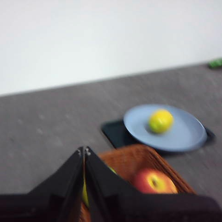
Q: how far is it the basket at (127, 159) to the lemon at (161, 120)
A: It comes to 17 cm.
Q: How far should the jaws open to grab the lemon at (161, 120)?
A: Roughly 6 cm.
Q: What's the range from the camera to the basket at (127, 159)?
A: It's 43 cm away.
